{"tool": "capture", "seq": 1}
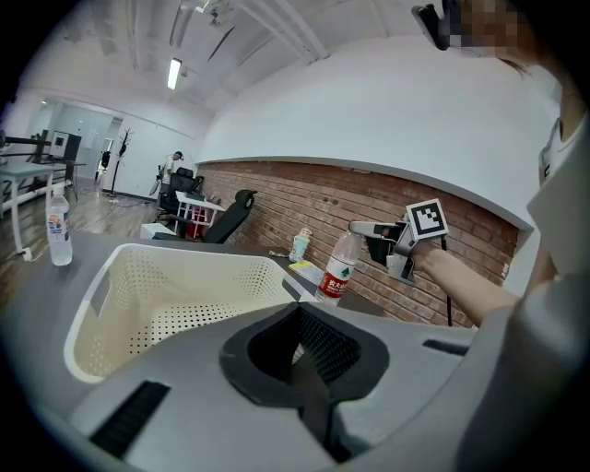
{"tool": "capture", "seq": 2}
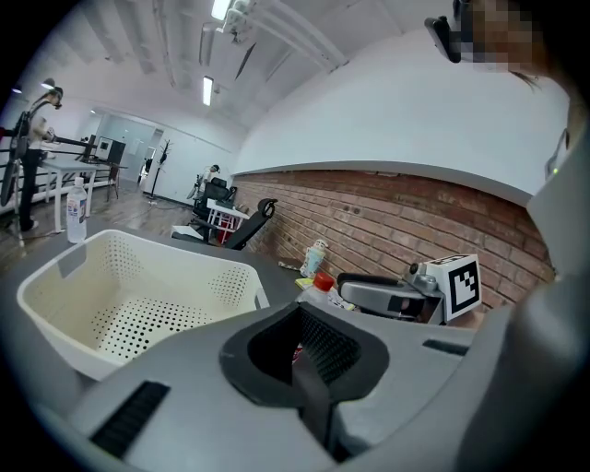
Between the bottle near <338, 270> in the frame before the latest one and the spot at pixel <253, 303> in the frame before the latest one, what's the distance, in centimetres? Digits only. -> 26.5
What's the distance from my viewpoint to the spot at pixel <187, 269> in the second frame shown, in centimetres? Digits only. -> 26.6
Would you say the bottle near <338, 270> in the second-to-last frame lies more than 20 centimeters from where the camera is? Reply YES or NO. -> YES.
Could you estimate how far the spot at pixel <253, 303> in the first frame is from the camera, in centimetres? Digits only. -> 37.8
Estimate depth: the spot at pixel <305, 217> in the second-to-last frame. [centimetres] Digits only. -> 99.0
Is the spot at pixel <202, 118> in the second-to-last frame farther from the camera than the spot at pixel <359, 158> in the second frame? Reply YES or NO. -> YES.
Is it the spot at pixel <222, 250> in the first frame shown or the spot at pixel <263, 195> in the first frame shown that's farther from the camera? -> spot at pixel <263, 195> in the first frame shown
